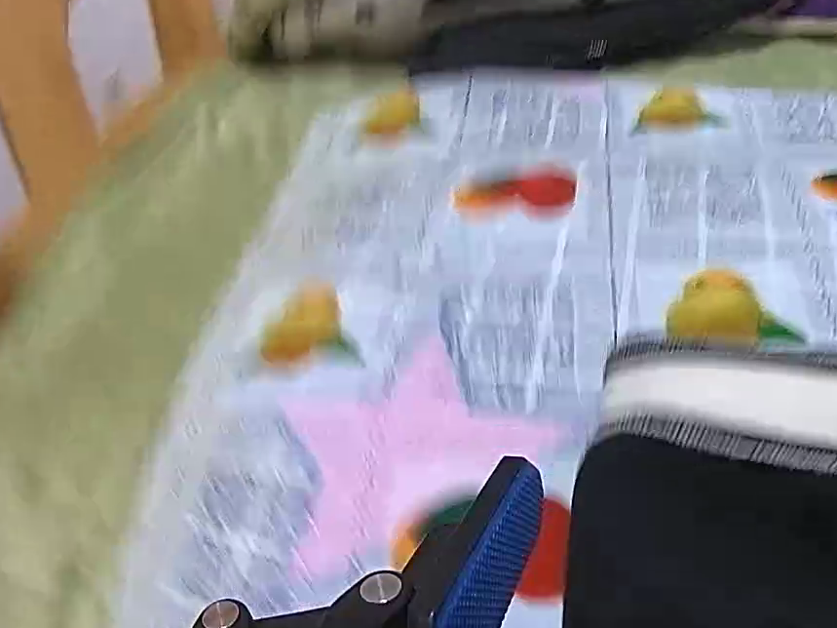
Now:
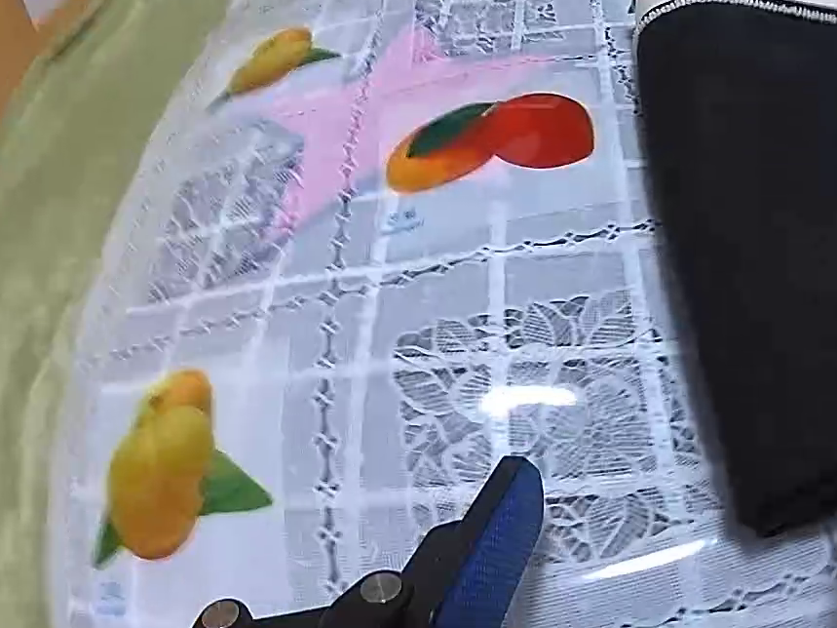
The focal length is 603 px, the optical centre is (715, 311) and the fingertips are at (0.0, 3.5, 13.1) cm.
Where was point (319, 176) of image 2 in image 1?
[333, 534]
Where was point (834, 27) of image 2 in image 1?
[805, 473]
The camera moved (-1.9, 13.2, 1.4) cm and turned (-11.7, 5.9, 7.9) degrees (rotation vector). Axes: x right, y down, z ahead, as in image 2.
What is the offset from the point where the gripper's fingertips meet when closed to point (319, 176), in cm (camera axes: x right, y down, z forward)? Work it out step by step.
Same point in image 1: (333, 534)
Lens distortion: too large to triangulate
Depth by eye ≈ 20.1 cm
Right of the camera ≈ -16.0 cm
Down from the camera ≈ -5.5 cm
From the fingertips = (right, down, depth) - fingertips = (-16.0, -5.5, 20.1) - (0.0, 3.5, 13.1) = (-16.0, -9.0, 7.0) cm
If I closed now, would that point be between the fingertips? no
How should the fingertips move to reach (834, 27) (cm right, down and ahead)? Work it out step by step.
Same point in image 1: (805, 473)
Lens distortion: too large to triangulate
Depth by eye ≈ 22.4 cm
Right of the camera ≈ 4.9 cm
Down from the camera ≈ -11.6 cm
From the fingertips = (right, down, depth) - fingertips = (4.9, -11.6, 22.4) - (0.0, 3.5, 13.1) = (4.9, -15.1, 9.3) cm
If I closed now, would that point be between the fingertips? no
